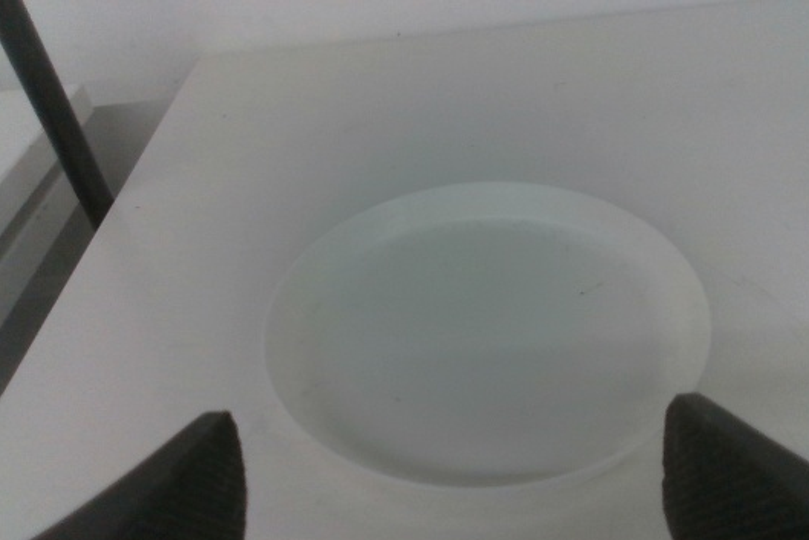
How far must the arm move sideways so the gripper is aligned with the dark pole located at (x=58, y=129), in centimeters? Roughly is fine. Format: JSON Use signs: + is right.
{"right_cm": -22}
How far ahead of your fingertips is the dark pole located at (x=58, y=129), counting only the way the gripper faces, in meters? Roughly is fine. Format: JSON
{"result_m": 0.30}
